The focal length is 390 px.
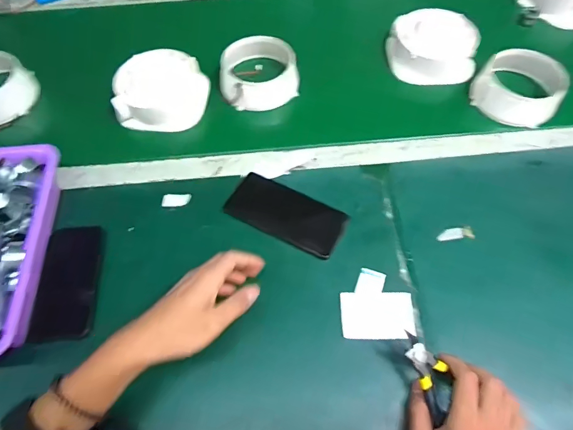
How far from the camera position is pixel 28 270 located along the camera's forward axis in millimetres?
438

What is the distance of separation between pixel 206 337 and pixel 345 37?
928 mm

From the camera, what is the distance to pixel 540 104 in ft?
2.006

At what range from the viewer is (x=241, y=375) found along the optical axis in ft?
1.419

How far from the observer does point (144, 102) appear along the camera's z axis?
2.056 feet

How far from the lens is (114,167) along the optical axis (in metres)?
0.592

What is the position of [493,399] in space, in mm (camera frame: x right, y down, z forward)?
(201, 179, 379)

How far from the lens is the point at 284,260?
506 mm

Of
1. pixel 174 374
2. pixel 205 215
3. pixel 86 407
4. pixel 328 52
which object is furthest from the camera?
pixel 328 52

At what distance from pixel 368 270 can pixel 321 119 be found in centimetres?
77.4

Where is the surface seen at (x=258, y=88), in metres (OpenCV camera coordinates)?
(-0.044, -0.201, 0.620)

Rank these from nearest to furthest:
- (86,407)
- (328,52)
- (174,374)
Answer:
(86,407) → (174,374) → (328,52)

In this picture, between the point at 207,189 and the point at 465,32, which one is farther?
the point at 465,32

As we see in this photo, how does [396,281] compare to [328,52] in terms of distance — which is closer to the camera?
[396,281]

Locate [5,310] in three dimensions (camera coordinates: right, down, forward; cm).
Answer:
(-29.6, 10.1, 41.3)

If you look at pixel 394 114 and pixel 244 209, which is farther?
pixel 394 114

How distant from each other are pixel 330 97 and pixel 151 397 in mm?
958

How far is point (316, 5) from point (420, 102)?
0.377m

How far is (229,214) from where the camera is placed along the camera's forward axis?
0.549m

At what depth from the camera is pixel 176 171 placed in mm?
584

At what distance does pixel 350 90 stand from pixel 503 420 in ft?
3.082

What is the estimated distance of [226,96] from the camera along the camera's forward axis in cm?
65.2

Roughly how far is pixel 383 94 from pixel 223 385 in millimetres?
942
